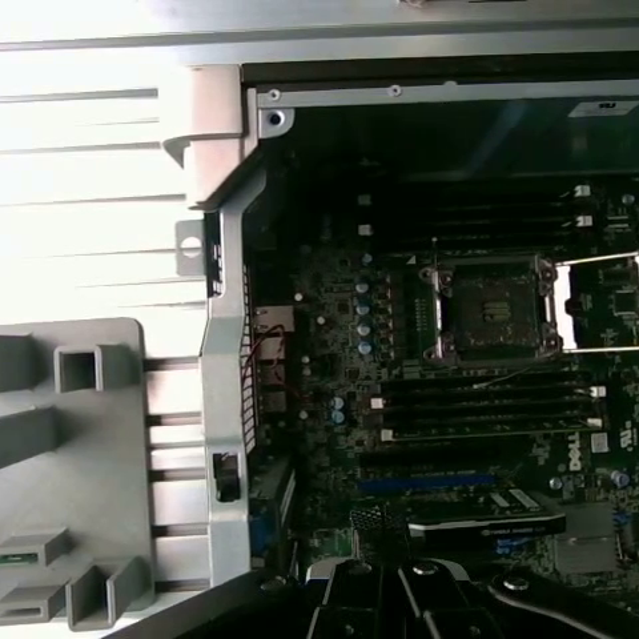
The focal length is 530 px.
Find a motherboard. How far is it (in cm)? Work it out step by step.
Position in the image: (474, 360)
Edges: (469, 193), (483, 566)
Size in pixels = √((483 − 469)² + (566 − 193)²) = 373 px
Physical size ≈ 25.6 cm
Depth = focal length × physical size ÷ size in pixels = 530 × 25.6 ÷ 373 = 36.4 cm
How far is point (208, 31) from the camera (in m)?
0.39
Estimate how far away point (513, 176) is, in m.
0.36
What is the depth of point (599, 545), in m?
0.36
